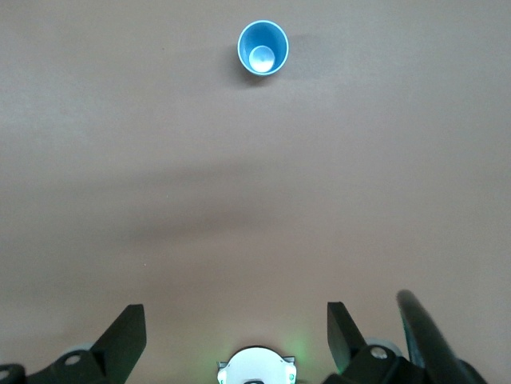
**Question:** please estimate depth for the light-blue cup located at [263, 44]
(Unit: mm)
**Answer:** The camera is 554 millimeters from the light-blue cup located at [263, 44].

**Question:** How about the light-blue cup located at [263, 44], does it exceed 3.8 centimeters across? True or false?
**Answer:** True.

